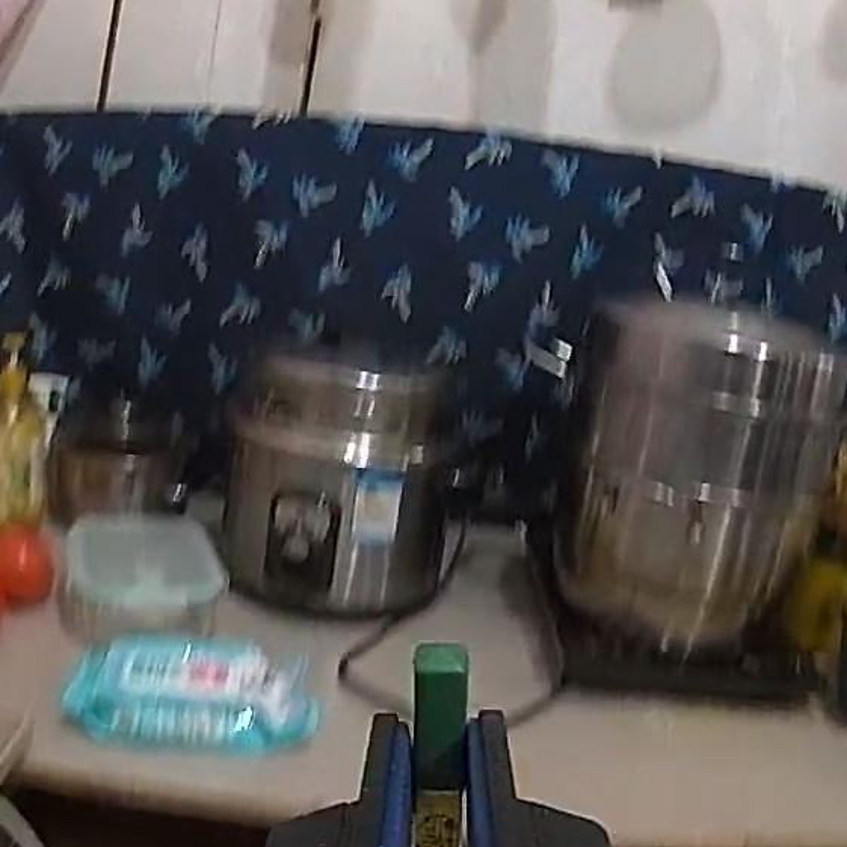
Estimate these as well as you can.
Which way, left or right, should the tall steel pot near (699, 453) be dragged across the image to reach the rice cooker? left
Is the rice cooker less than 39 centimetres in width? yes
